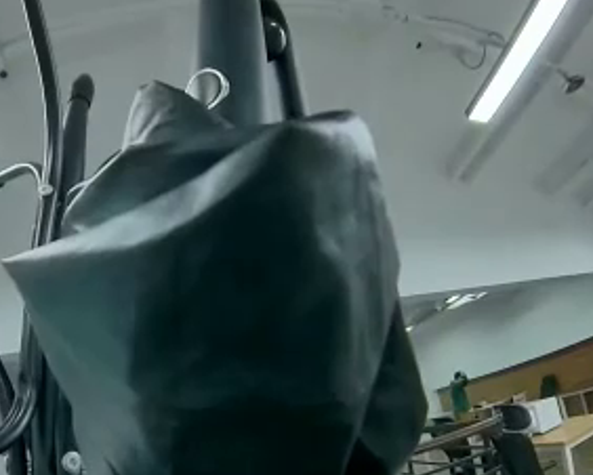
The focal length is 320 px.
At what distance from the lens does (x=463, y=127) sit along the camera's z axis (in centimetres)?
327.7

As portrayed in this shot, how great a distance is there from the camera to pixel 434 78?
2.878m

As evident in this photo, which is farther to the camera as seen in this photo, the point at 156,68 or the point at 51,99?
the point at 156,68

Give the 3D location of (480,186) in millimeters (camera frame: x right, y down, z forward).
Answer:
(2146, -672, 3689)

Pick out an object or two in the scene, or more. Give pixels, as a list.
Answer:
- dark fabric (230, 356)

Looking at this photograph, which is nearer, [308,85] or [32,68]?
[32,68]

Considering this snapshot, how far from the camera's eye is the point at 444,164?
3.647 m

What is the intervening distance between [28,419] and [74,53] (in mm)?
2750

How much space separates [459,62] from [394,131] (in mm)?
878

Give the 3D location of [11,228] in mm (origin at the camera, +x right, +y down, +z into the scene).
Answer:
(-2626, -255, 2323)

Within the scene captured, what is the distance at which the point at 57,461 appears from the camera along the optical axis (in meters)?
0.116

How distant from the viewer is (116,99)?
2.296 metres

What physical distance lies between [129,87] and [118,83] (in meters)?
0.088

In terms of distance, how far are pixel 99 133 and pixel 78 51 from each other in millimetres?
689

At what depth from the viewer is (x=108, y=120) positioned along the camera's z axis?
236.4 cm

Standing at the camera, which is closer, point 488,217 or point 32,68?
point 32,68

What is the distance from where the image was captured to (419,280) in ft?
9.782

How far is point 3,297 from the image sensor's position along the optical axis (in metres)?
2.048
